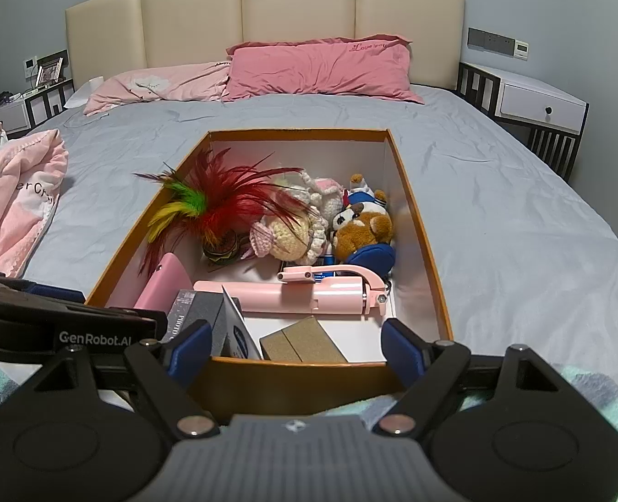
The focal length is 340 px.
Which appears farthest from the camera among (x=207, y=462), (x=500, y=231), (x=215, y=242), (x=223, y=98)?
(x=223, y=98)

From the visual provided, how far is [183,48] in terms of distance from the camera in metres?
1.182

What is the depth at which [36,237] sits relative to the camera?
0.420m

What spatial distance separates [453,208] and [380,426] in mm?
470

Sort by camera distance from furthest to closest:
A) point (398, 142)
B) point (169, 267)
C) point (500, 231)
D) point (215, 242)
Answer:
point (398, 142) → point (500, 231) → point (215, 242) → point (169, 267)

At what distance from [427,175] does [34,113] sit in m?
1.688

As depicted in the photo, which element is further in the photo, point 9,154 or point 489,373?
point 9,154

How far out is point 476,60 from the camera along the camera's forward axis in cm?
115.3

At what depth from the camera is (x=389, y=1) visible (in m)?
1.025

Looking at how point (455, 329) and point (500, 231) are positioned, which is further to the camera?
point (500, 231)

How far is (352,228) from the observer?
33.5cm

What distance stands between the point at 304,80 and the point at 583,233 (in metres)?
0.946

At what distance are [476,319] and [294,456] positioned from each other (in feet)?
1.009

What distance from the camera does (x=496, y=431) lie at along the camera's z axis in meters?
0.051

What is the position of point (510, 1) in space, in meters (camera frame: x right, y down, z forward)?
(0.855, -1.027, 0.959)

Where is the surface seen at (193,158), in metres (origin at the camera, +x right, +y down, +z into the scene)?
(-0.122, -0.097, 0.340)

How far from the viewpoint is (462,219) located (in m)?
0.449

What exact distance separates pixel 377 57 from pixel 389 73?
92 mm

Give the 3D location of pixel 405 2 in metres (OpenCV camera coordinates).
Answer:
(0.376, -0.934, 1.020)

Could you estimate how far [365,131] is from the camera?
36.5 cm

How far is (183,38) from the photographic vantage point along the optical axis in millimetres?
1155

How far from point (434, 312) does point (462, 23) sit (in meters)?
1.365

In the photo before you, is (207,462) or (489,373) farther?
(489,373)
